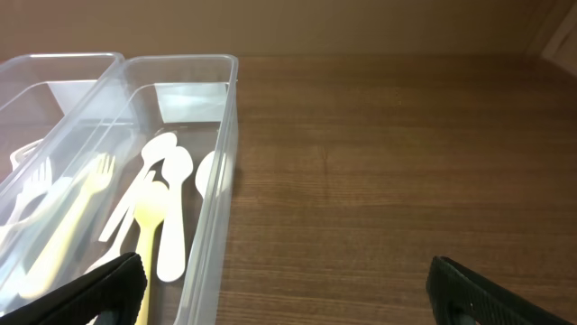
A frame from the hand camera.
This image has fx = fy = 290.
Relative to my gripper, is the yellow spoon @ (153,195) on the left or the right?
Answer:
Left, I think.
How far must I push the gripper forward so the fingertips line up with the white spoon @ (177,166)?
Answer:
222mm more.
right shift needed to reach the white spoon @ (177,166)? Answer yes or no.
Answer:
no
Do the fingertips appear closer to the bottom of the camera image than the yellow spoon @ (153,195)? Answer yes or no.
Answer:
Yes.
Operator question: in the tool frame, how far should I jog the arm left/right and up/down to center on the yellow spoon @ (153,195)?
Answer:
It's 135mm to the left and 83mm down.
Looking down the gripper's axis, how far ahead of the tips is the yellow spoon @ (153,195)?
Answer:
About 182mm.
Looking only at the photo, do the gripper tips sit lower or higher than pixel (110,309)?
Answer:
In the photo, the gripper tips appear higher than pixel (110,309).
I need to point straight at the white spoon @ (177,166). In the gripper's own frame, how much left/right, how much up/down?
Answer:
Shift 123mm to the left and 70mm down.
